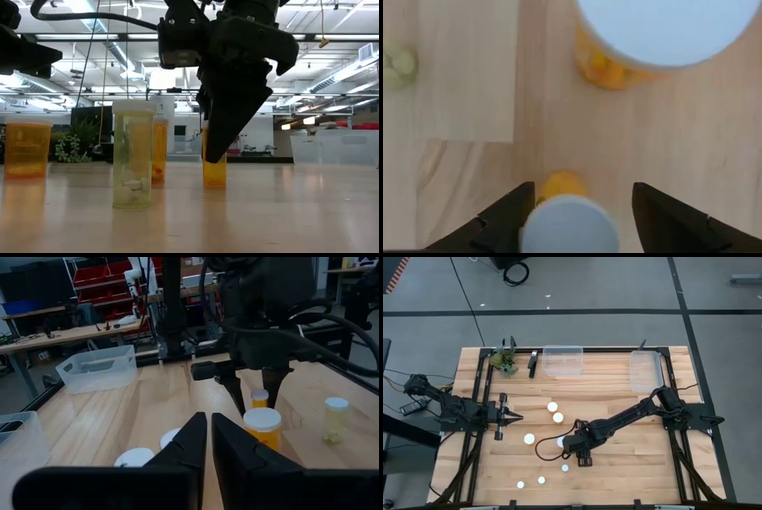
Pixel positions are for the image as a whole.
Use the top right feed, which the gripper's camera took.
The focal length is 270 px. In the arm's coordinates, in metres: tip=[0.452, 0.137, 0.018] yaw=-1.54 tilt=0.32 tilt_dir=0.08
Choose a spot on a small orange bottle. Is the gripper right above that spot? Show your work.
Small orange bottle: at (569, 244)
Going straight down, the gripper lands at: (589, 192)
Offset right in the image ~ -0.008 m
Offset up in the image ~ -0.006 m
Image right, in the arm's axes = (cos(yaw), sin(yaw)) = (cos(-1.54), sin(-1.54)) = (0.031, -1.000)
Image up, in the arm's axes = (-sin(yaw), cos(yaw)) = (1.000, 0.031)
Move = offset right * image right + offset up * image up = -0.008 * (0.031, -1.000) + (-0.006) * (1.000, 0.031) = (-0.006, 0.008) m
New position = tip + move = (0.452, 0.137) + (-0.006, 0.008) = (0.446, 0.145) m
Distance to move = sqrt((-0.006)**2 + 0.008**2) = 0.010 m
Lined up (within 0.02 m)? 0.010 < 0.02, so yes
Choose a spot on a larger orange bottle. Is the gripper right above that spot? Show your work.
Larger orange bottle: at (664, 25)
Going straight down, the gripper lands at: (589, 192)
Offset right in the image ~ 0.015 m
Offset up in the image ~ 0.049 m
Image right, in the arm's axes = (cos(yaw), sin(yaw)) = (cos(-1.54), sin(-1.54)) = (0.031, -1.000)
Image up, in the arm's axes = (-sin(yaw), cos(yaw)) = (1.000, 0.031)
Move = offset right * image right + offset up * image up = 0.015 * (0.031, -1.000) + 0.049 * (1.000, 0.031) = (0.049, -0.013) m
New position = tip + move = (0.452, 0.137) + (0.049, -0.013) = (0.501, 0.124) m
Distance to move = sqrt(0.049**2 + (-0.013)**2) = 0.051 m
Lined up (within 0.02 m)? 0.051 >= 0.02, so no
